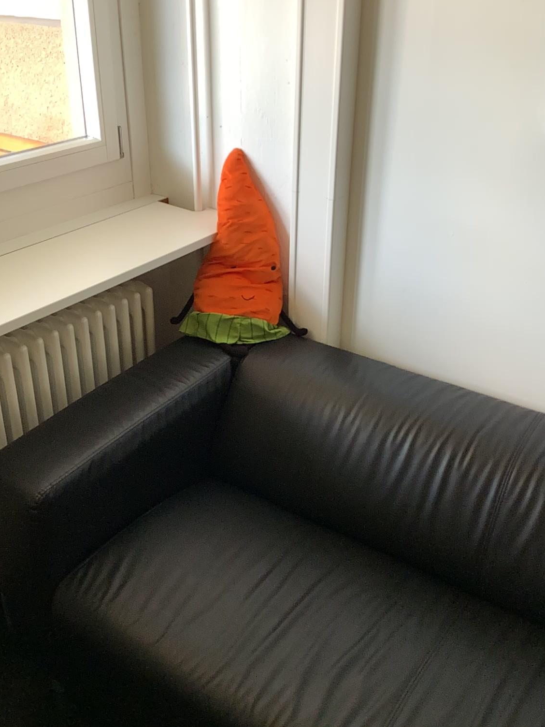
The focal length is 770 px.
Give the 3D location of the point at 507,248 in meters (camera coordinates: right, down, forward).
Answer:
(0.51, -0.25, 1.69)

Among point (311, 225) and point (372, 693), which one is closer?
point (372, 693)

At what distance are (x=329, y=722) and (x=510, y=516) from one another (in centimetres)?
55

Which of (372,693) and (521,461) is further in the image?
(521,461)

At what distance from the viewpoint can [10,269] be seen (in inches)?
68.9

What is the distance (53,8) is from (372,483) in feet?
5.39

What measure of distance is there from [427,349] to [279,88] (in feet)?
2.43

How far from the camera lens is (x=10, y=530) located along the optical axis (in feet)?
5.16

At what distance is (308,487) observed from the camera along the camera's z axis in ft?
5.97

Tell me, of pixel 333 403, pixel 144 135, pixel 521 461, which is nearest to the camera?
pixel 521 461

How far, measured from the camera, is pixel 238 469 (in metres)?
1.93

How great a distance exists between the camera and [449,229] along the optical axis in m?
1.75

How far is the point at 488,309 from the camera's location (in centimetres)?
178

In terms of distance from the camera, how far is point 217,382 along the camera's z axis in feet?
6.33

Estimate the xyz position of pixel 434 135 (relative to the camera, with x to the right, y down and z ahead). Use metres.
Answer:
(0.36, -0.50, 1.68)

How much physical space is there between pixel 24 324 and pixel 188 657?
777 millimetres

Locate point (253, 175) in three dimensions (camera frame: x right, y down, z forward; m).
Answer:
(-0.05, -0.50, 2.00)

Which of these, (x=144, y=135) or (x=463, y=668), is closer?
(x=463, y=668)

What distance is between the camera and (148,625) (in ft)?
4.90

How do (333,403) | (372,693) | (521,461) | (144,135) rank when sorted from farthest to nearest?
1. (144,135)
2. (333,403)
3. (521,461)
4. (372,693)

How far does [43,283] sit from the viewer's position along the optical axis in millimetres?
1672

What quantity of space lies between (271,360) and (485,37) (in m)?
0.87

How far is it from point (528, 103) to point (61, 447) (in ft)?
4.17
